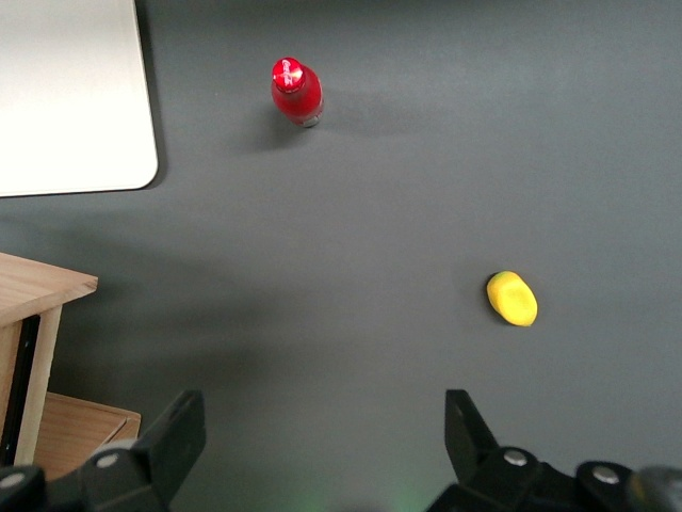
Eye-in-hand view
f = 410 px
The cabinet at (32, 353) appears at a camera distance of 0.358 m.
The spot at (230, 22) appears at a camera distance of 0.512 m.
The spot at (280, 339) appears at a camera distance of 0.591 m.
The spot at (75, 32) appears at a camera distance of 0.508 m.
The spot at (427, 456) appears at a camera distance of 0.635 m.
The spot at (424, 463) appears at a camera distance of 0.637 m.
